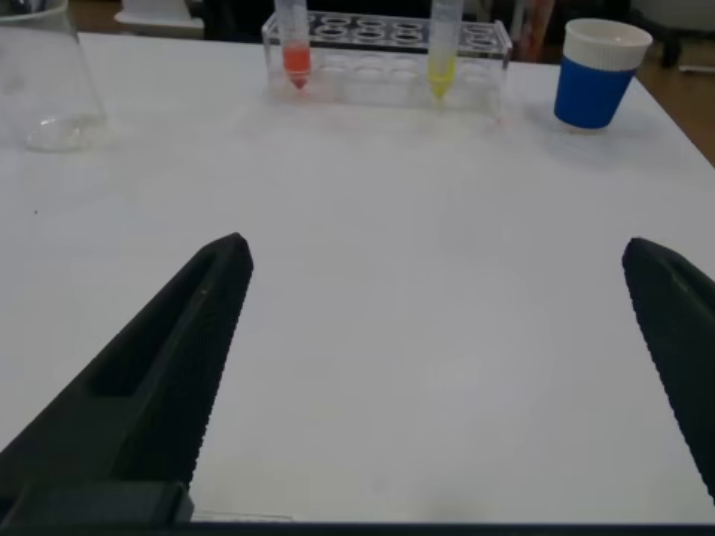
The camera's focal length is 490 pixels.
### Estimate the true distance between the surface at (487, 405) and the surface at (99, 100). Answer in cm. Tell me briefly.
The straight-line distance between the surface at (487, 405) and the surface at (99, 100) is 42.5 cm.

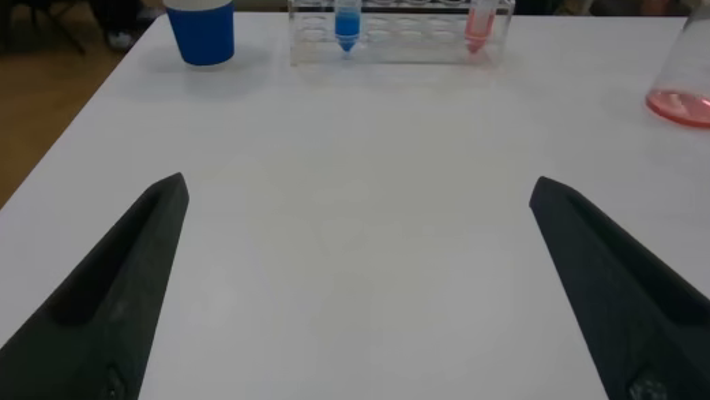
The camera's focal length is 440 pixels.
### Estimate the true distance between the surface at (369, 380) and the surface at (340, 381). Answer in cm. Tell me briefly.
The straight-line distance between the surface at (369, 380) and the surface at (340, 381) is 1.6 cm.

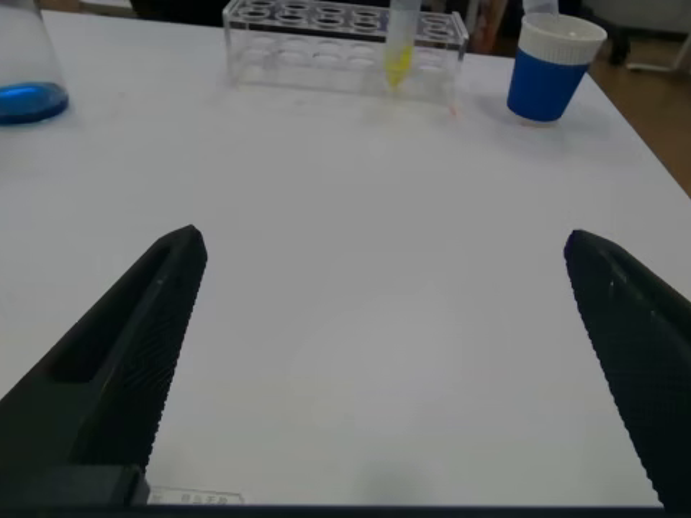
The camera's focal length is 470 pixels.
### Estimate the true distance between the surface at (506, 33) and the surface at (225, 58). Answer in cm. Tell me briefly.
The straight-line distance between the surface at (506, 33) and the surface at (225, 58) is 282.9 cm.

